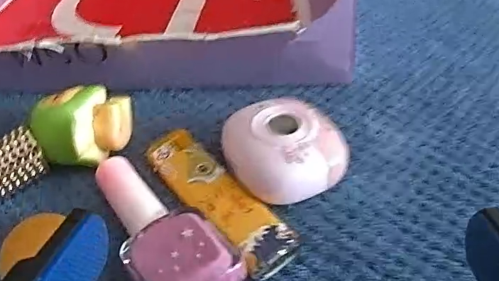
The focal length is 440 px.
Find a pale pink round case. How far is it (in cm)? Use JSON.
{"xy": [284, 149], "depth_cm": 16.7}
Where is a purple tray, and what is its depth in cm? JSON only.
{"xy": [143, 67], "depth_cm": 22.0}
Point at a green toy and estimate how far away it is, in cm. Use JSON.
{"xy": [72, 124], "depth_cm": 16.8}
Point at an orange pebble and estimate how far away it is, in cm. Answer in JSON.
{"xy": [29, 237], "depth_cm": 13.9}
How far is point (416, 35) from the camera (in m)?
0.279
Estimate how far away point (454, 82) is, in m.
0.238
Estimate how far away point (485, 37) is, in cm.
27.8
